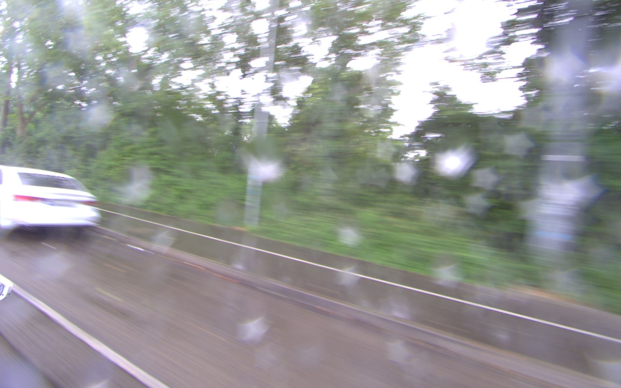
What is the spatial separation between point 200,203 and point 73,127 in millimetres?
10312

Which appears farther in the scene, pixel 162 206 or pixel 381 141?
pixel 381 141

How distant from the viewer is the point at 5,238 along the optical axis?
623 centimetres

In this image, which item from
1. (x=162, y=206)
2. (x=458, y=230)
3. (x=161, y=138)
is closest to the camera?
(x=458, y=230)

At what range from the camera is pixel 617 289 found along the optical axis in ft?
19.4

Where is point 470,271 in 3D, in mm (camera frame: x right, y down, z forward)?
(3447, 1435, 6929)

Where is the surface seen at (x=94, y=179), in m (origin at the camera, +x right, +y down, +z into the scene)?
(-10.23, -1.06, 15.00)

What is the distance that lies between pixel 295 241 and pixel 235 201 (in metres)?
3.63

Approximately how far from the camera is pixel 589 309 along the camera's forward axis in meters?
5.85

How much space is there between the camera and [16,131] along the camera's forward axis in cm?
2534

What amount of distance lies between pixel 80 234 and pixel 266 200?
5.33 metres

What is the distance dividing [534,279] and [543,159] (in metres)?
2.92

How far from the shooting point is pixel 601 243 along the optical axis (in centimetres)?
712

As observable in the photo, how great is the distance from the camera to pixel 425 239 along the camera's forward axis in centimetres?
767

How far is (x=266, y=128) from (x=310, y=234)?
22.6 ft

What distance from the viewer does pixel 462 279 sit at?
22.4 feet

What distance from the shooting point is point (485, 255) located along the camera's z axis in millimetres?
7739

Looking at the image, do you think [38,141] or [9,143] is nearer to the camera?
[38,141]

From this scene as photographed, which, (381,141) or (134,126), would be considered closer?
(134,126)

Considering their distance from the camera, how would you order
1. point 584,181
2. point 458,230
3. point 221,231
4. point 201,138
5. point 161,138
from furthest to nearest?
point 201,138, point 161,138, point 221,231, point 458,230, point 584,181

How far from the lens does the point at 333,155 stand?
978 centimetres

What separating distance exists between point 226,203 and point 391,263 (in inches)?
253

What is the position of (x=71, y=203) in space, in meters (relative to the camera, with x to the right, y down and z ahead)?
(-5.18, 0.01, 6.90)
